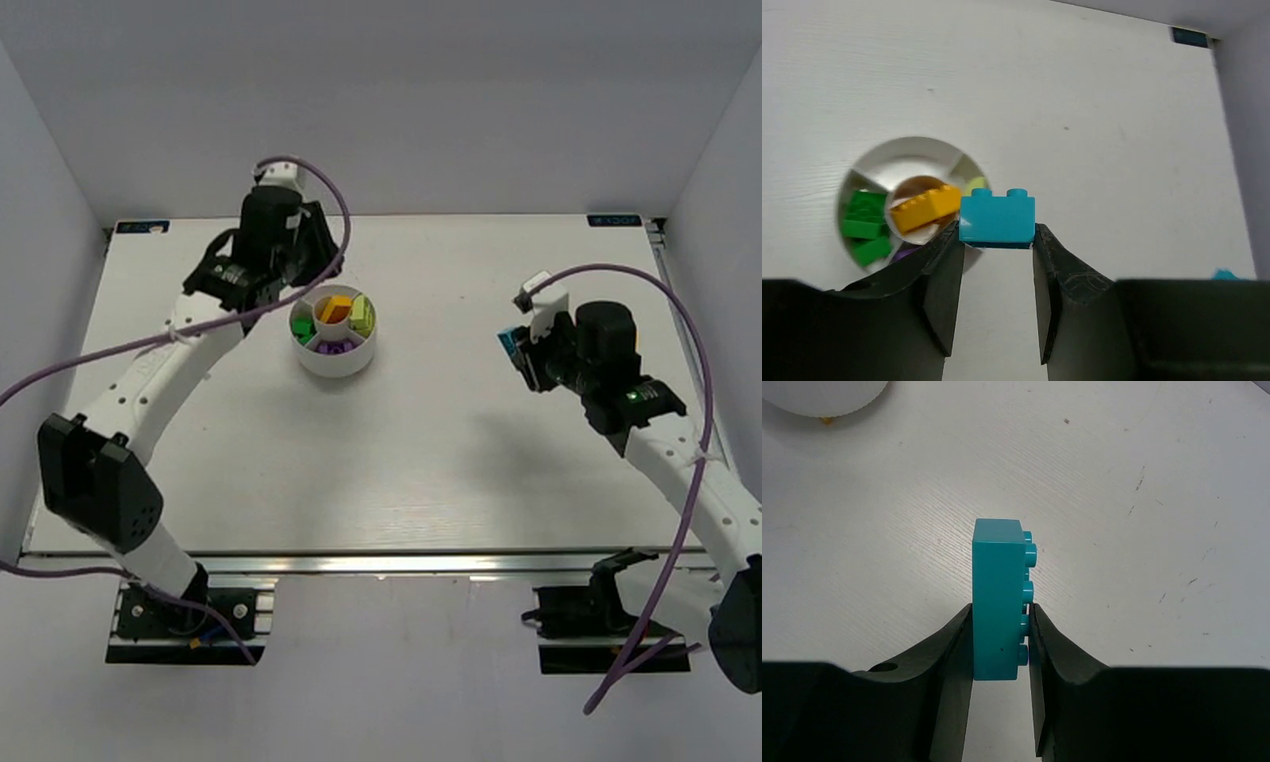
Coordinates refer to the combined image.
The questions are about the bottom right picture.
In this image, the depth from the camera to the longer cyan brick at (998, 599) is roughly 0.118m.
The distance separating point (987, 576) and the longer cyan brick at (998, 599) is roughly 0.010m.
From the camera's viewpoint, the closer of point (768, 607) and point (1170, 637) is point (768, 607).
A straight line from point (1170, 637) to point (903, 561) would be 0.294m long.
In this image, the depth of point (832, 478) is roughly 0.309m.
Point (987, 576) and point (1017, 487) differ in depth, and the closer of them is point (987, 576).
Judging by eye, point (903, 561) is 0.308m from the camera.
